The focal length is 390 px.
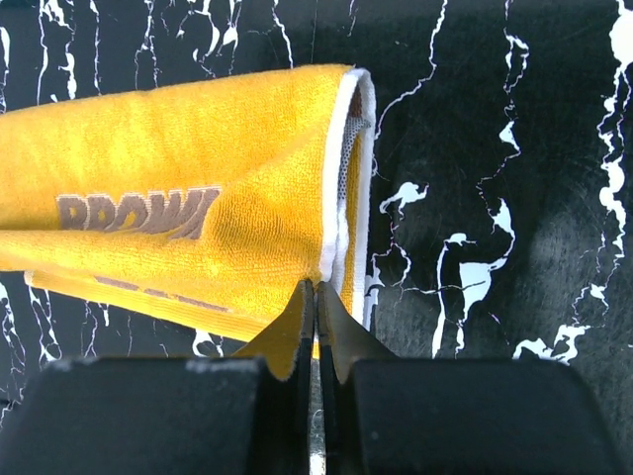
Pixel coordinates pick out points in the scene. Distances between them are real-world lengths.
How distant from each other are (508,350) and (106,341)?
258 millimetres

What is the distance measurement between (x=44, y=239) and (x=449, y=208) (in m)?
0.209

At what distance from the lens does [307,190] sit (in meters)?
0.161

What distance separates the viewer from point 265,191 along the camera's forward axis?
168 millimetres

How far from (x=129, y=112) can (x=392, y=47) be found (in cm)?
13.9

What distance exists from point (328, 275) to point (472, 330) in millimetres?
71

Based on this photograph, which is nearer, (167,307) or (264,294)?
(264,294)

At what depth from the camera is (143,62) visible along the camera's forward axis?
22.7 cm

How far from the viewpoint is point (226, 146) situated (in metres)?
0.188

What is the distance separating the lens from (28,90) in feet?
0.888

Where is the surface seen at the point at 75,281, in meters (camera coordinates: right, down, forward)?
(-0.153, 0.025, 0.240)

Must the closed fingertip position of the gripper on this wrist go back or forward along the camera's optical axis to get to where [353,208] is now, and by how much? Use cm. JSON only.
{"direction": "forward", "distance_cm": 2.4}

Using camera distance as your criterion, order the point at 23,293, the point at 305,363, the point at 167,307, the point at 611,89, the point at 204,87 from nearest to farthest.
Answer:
the point at 305,363 → the point at 611,89 → the point at 204,87 → the point at 167,307 → the point at 23,293

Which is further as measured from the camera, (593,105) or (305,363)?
(593,105)

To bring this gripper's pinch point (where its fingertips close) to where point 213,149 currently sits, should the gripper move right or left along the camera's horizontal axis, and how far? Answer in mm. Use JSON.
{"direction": "left", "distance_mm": 51}

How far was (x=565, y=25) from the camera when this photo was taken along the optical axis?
145mm

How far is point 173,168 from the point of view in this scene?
204 millimetres

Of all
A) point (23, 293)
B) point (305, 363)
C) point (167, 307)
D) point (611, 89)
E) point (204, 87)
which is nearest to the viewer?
point (305, 363)

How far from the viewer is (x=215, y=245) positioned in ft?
0.537

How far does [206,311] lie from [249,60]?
0.439ft

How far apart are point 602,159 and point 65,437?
0.178m

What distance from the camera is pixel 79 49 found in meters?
0.246

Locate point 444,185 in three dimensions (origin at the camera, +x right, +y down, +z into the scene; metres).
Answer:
(0.054, -0.025, 0.170)

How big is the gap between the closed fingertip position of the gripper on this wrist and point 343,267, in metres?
0.024

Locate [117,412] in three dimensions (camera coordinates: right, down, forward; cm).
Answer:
(-1.6, 1.4, 3.1)

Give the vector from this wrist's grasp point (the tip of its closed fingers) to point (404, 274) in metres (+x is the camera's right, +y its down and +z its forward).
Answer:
(0.041, -0.004, 0.033)
